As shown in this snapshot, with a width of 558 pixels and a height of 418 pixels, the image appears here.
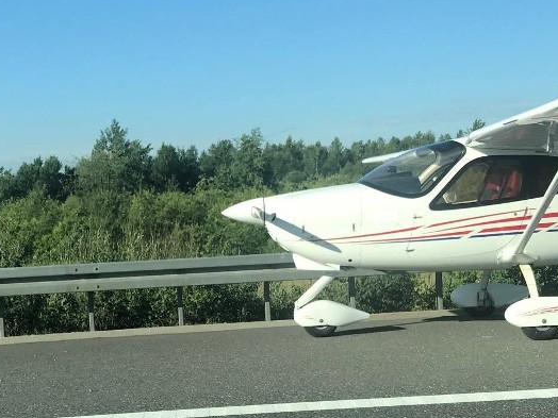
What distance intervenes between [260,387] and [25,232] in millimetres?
6738

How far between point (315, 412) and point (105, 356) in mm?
2502

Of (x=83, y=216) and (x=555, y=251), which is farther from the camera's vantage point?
(x=83, y=216)

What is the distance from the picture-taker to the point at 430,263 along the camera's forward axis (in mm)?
7874

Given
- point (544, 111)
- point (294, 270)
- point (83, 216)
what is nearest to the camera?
point (544, 111)

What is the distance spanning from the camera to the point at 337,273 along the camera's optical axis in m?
7.86

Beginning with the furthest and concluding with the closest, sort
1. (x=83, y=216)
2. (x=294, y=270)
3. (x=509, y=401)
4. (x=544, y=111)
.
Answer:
1. (x=83, y=216)
2. (x=294, y=270)
3. (x=544, y=111)
4. (x=509, y=401)

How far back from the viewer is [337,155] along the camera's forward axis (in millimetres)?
12551

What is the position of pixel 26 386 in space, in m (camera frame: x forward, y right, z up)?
(5.84, -1.90, -1.34)

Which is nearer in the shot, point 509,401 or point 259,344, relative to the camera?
point 509,401

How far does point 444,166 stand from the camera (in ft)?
25.8

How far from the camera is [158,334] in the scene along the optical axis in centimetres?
795

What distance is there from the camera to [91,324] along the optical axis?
829cm

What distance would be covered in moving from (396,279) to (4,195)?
8.47 metres

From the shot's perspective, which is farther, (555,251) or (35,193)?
(35,193)

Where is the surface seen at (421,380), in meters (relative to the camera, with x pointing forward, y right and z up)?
(5.83, 1.02, -1.24)

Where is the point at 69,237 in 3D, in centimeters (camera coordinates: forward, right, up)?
(1041, -281, -39)

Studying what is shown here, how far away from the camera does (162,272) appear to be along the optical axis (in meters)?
8.46

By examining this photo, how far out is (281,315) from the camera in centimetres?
932

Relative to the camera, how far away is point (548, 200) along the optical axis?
24.9 feet

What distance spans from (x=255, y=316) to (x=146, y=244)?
6.72ft

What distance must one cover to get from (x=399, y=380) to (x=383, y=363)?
1.87 ft

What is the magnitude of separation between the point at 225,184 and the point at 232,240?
278 centimetres
